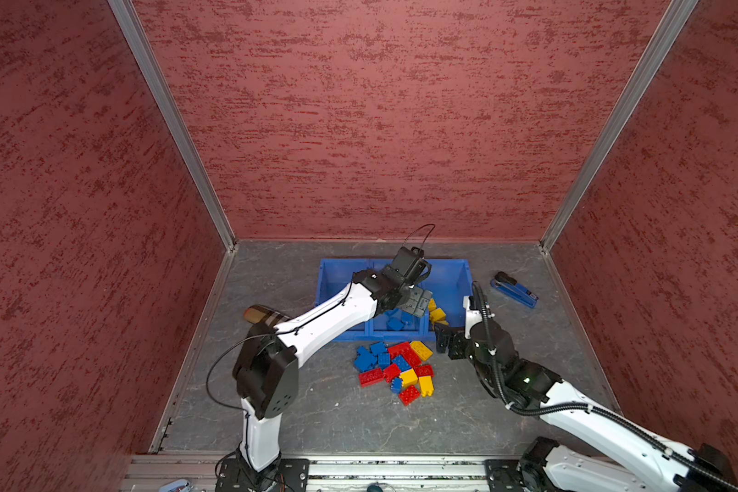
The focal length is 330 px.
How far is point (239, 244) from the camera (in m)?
1.26
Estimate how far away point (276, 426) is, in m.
0.60
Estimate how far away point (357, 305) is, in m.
0.57
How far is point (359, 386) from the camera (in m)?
0.90
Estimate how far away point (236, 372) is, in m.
0.52
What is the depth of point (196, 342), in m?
1.04
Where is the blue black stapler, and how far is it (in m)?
(507, 285), 1.072 m
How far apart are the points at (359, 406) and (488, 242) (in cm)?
75.6
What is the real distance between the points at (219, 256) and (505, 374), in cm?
106.0
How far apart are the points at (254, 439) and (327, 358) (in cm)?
38.4
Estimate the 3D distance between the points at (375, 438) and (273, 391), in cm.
44.4
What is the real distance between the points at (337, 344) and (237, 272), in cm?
46.7
